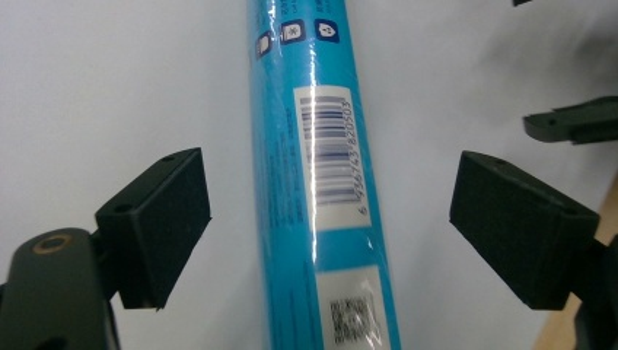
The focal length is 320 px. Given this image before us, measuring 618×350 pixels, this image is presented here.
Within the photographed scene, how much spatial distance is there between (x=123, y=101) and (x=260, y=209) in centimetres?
12.6

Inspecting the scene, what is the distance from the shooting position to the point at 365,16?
220mm

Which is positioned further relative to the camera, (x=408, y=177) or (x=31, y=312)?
(x=408, y=177)

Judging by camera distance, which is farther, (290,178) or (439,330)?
(439,330)

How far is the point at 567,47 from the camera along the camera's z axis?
222 millimetres

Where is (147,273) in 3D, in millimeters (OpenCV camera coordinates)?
(-36, 22, 71)

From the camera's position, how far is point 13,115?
18.8cm

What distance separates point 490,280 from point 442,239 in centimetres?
3.4

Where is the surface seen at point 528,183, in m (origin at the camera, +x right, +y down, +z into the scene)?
(0.053, 0.002, 0.077)

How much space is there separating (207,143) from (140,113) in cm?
4.7

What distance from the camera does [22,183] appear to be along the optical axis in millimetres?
178

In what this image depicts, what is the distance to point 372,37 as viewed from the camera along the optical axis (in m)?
0.216

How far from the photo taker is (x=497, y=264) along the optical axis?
3.28 inches

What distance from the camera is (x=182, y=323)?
16.2 centimetres

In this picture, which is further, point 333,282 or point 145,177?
point 333,282

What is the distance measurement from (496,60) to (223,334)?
0.241 metres

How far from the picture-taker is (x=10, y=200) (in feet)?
0.574

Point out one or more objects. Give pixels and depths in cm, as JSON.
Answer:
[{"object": "tube", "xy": [321, 168], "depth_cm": 12.3}]
